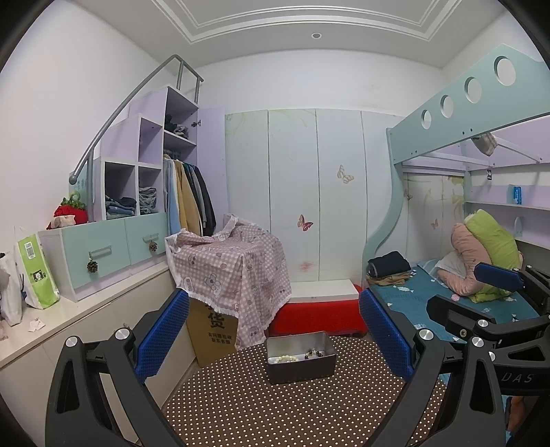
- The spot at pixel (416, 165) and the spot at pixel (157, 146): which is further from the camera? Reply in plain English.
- The spot at pixel (416, 165) is further away.
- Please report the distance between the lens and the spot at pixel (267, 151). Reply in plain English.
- 1.676 m, roughly.
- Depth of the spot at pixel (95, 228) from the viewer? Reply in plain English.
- It's about 0.656 m away.
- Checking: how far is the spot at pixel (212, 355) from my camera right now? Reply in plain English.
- Around 1.160 m.
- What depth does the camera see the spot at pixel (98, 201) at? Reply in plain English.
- Maybe 0.704 m.
